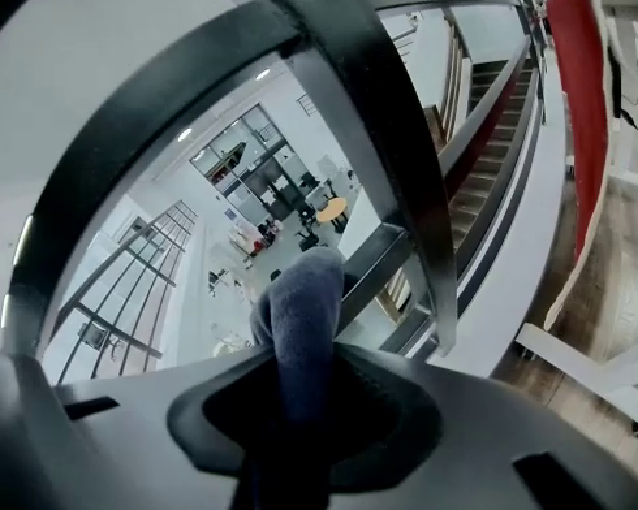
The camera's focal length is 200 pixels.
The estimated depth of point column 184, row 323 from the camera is 1.71 m.
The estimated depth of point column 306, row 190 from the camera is 8.91 m.
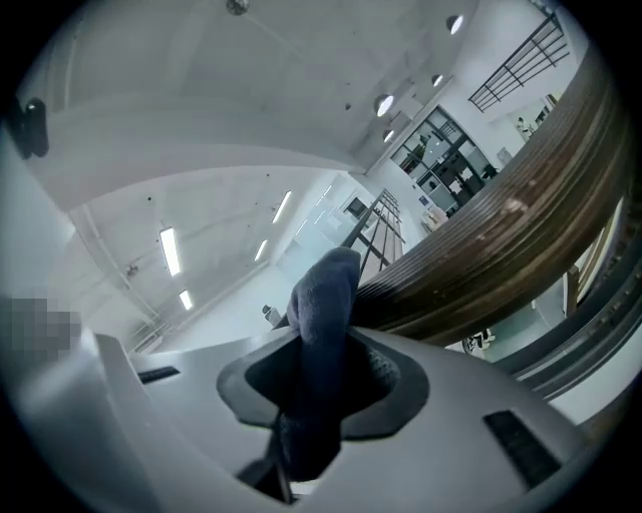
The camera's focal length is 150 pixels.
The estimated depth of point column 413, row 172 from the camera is 6.37 m.
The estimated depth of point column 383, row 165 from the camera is 6.67 m.
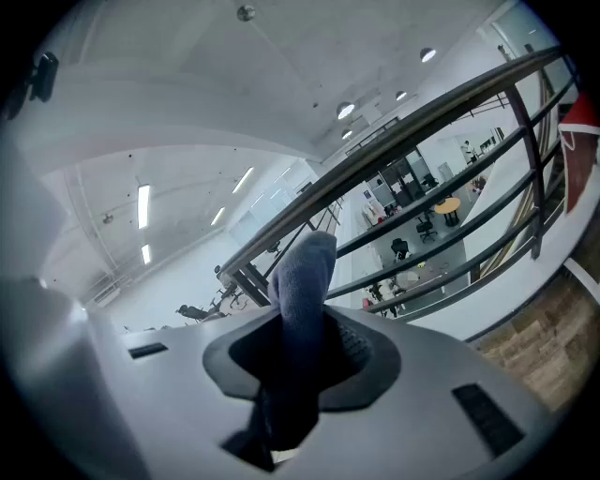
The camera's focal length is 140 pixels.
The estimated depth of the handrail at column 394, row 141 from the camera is 0.33 m.
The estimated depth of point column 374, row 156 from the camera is 0.37 m.
